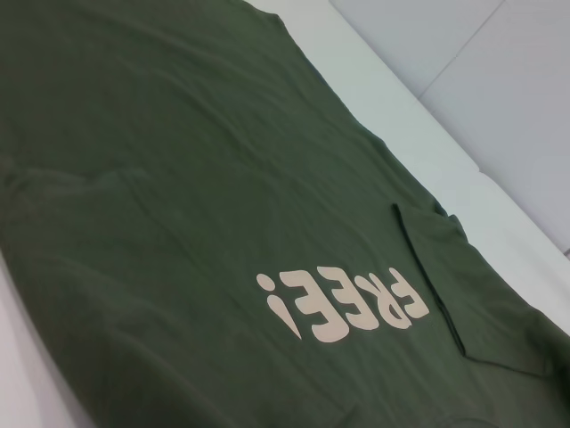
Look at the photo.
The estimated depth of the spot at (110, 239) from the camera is 0.28 m.
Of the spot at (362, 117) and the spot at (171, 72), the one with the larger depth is the spot at (362, 117).
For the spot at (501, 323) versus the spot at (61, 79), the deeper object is the spot at (501, 323).
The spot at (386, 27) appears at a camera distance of 1.09 m.
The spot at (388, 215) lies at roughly 0.53 m from the camera.
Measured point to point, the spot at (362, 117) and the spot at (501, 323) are 0.33 m apart.
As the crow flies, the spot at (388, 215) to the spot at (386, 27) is 0.68 m.
